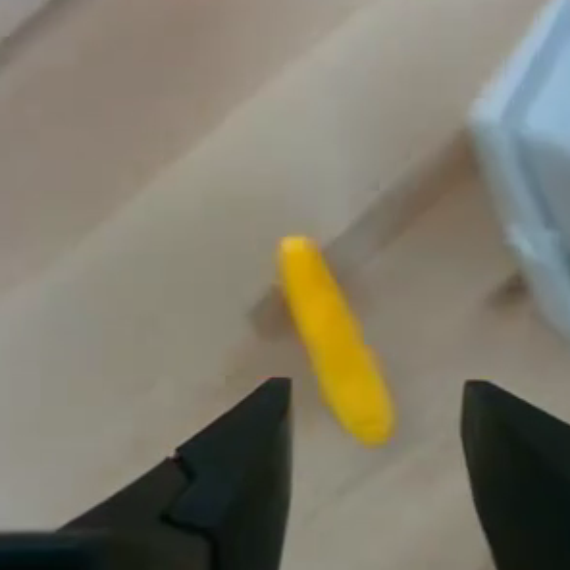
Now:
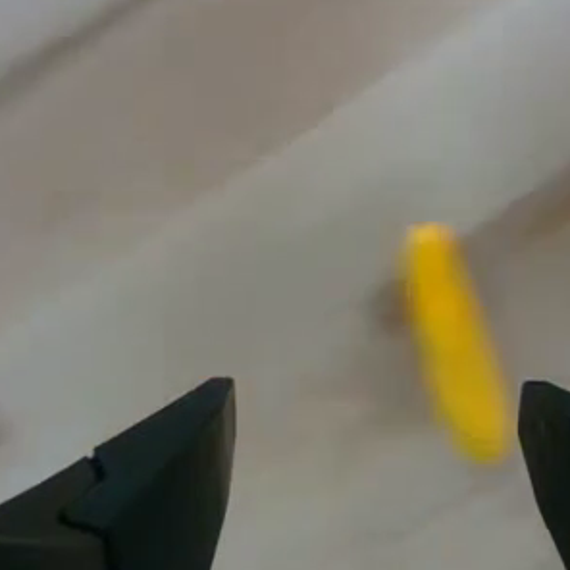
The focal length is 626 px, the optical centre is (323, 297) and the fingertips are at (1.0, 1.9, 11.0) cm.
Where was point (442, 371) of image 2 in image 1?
[323, 365]
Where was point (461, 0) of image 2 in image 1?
[297, 36]
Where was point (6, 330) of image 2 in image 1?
out of view
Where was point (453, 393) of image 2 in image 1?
[336, 384]
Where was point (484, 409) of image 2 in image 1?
[366, 394]
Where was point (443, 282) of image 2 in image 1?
[314, 286]
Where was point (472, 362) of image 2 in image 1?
[352, 355]
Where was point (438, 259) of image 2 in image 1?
[306, 266]
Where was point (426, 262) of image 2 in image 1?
[296, 270]
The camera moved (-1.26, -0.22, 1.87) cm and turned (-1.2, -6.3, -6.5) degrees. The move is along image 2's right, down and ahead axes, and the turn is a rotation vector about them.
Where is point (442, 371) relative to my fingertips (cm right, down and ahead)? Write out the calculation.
Same point in image 1: (323, 365)
Lens distortion: small
Corrected for the turn = (323, 365) rotated by (1.2, 6.3, 6.5) degrees = (385, 356)
Parallax in x = 385 - 442 = -57 px
Pixels from centre = 385 - 323 = 62 px
Depth = (focal length * move right - pixels from centre * move ahead) / parallax = (626 * (-1.26) - 62 * 1.87) / (-57) = (-788.76 - 115.94) / (-57) = -904.7 / (-57) = 15.9 cm
Right of the camera = (x - centre x) * depth / focal length = (442 - 323) * 15.9 / 626 = 3.0 cm
Down from the camera = (y - centre y) * depth / focal length = (371 - 297) * 15.9 / 626 = 1.9 cm
Offset = (right, down, depth) - fingertips = (3.0, 1.9, 15.9) - (1.0, 1.9, 11.0) = (2.0, 0.0, 4.9) cm
Between the fingers? no
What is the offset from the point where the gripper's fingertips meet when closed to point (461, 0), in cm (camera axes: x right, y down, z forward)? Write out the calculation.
Same point in image 1: (297, 36)
Lens distortion: small
Corrected for the turn = (297, 36) rotated by (1.2, 6.3, 6.5) degrees = (397, 22)
Parallax in x = 397 - 461 = -64 px
Pixels from centre = 397 - 323 = 74 px
Depth = (focal length * move right - pixels from centre * move ahead) / parallax = (626 * (-1.26) - 74 * 1.87) / (-64) = (-788.76 - 138.38) / (-64) = -927.14 / (-64) = 14.5 cm
Right of the camera = (x - centre x) * depth / focal length = (461 - 323) * 14.5 / 626 = 3.2 cm
Down from the camera = (y - centre y) * depth / focal length = (0 - 297) * 14.5 / 626 = -6.9 cm
Offset = (right, down, depth) - fingertips = (3.2, -6.9, 14.5) - (1.0, 1.9, 11.0) = (2.2, -8.8, 3.5) cm
Between the fingers? no
